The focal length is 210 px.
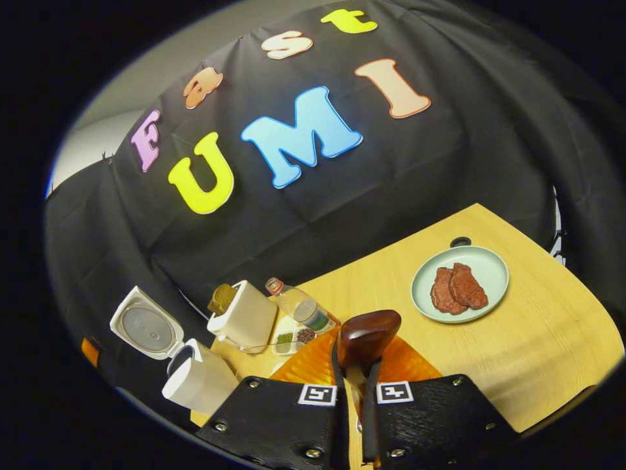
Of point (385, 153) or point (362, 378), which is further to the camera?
point (385, 153)

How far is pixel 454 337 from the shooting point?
242 mm

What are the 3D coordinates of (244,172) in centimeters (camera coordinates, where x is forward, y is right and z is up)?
(72.3, -26.2, 26.1)

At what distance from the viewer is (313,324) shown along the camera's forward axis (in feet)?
1.247

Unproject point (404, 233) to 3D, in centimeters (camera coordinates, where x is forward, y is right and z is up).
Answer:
(66.7, 31.1, 0.7)

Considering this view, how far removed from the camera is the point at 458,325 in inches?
10.04

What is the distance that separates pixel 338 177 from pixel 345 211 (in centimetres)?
13.3

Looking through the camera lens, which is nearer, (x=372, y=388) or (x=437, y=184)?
(x=372, y=388)

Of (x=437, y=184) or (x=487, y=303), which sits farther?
(x=437, y=184)

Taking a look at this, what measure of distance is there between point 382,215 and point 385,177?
0.144m

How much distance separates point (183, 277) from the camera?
93.9 centimetres

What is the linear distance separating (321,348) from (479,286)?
1.037ft

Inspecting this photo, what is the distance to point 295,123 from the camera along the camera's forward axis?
24.35 inches

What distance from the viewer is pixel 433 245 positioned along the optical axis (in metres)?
0.472

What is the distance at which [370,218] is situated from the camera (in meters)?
0.678

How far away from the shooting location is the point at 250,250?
84.4 centimetres

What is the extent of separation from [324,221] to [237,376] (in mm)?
664
